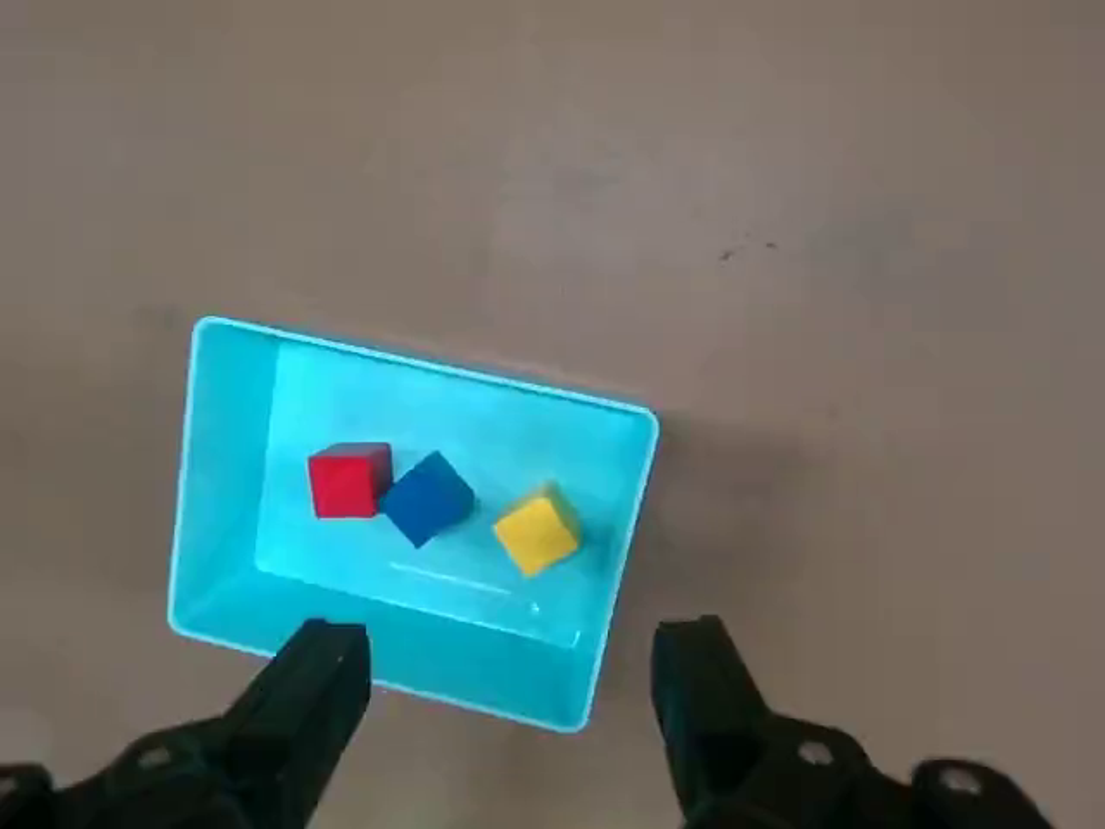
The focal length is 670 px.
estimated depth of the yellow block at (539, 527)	49.6 centimeters
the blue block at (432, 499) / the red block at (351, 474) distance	6.4 centimeters
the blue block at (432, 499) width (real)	6.2 centimeters
